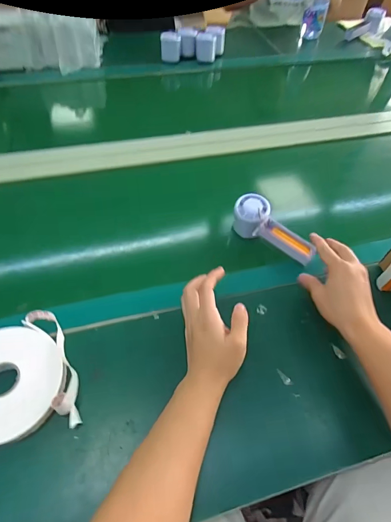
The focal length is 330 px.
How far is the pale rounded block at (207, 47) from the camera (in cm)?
93.5
